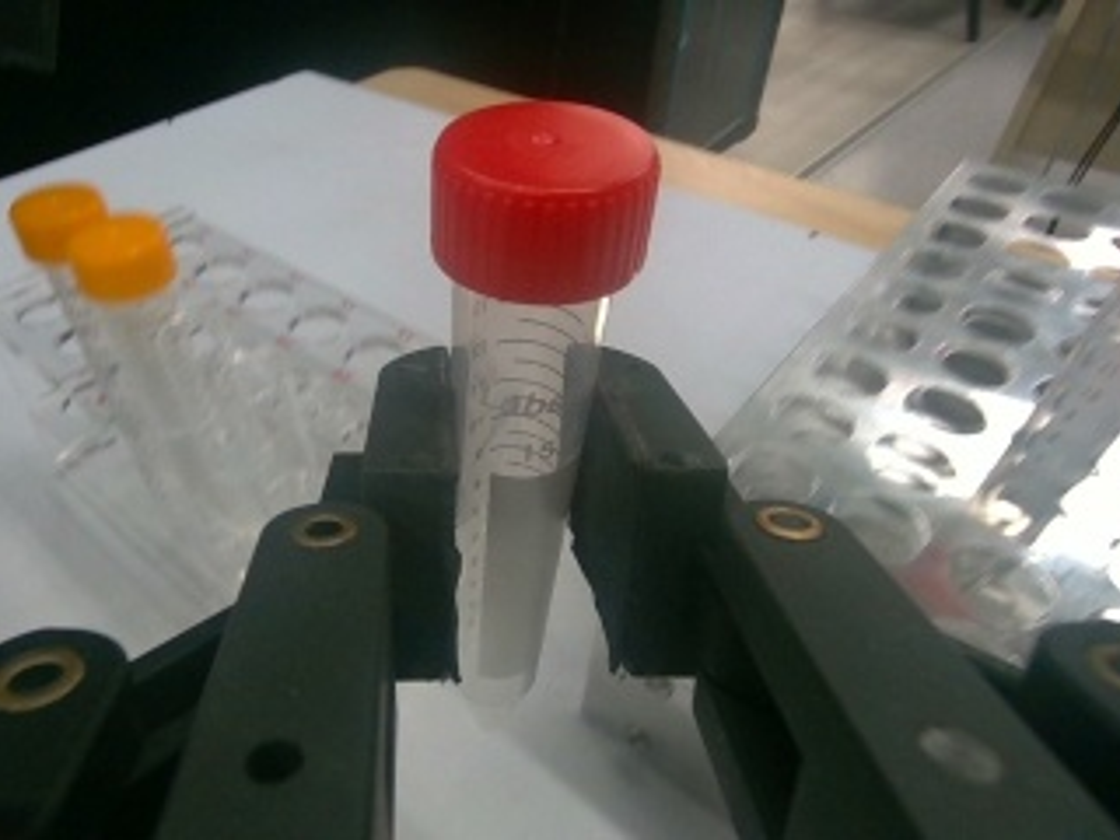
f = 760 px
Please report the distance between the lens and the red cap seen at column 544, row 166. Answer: 6 cm.
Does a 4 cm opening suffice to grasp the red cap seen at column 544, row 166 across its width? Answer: Yes.
